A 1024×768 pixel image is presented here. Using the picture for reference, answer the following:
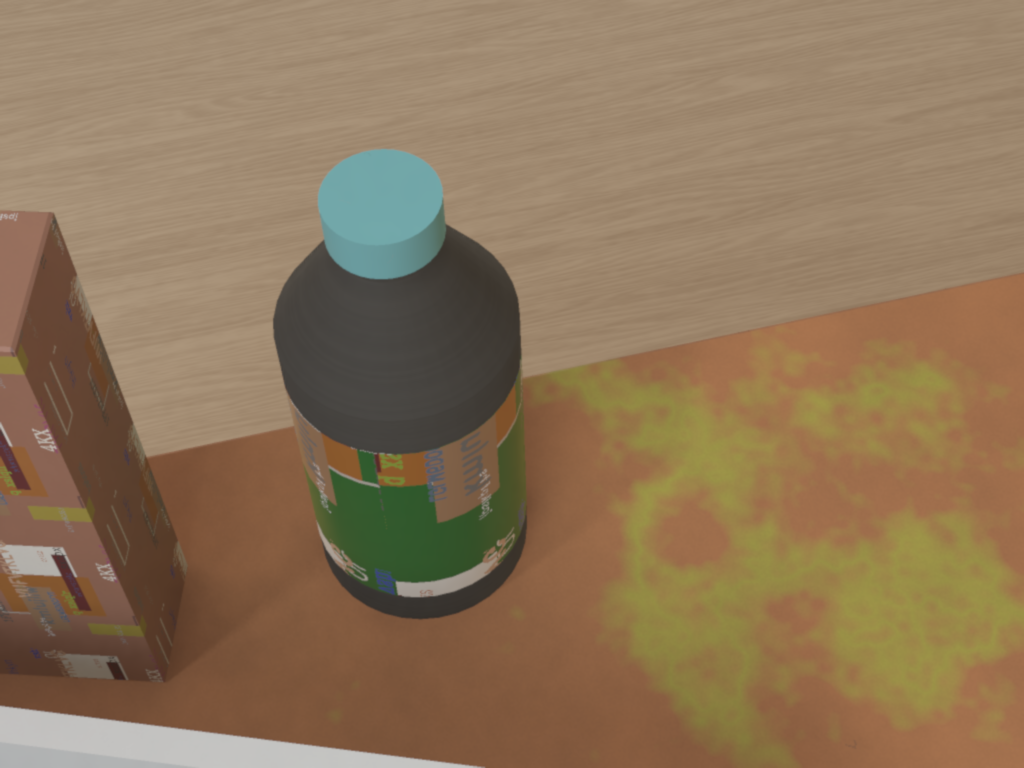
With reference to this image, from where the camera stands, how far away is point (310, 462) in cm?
47.8

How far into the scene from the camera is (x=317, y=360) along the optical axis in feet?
1.430

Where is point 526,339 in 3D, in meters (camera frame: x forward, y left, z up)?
(1.366, -0.011, 0.035)

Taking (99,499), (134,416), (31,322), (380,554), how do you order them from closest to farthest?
(31,322) < (99,499) < (380,554) < (134,416)

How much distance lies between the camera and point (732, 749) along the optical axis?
19.78 inches

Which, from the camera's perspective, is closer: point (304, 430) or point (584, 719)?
point (304, 430)

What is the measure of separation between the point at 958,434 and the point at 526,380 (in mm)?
142

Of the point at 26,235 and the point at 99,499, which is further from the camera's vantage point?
the point at 99,499

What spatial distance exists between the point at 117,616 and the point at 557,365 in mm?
886

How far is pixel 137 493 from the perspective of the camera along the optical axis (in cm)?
47.8

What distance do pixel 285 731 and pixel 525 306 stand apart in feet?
2.935

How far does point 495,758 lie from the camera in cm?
50.2

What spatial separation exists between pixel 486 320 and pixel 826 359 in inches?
7.05

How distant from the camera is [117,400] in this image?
45.5 cm

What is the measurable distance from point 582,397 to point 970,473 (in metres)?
0.127

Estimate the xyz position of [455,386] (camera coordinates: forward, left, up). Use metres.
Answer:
(0.436, 0.014, -0.001)

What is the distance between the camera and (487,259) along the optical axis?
1.483 feet

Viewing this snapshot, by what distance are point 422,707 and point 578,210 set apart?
3.154 feet

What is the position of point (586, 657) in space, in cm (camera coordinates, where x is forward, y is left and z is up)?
(52.0, -2.2, -8.2)

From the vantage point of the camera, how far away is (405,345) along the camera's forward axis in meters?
0.427

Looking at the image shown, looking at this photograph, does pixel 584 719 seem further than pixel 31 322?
Yes

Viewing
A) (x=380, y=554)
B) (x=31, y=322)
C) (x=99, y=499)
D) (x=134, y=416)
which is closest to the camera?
(x=31, y=322)

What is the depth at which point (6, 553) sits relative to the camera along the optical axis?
0.455 m
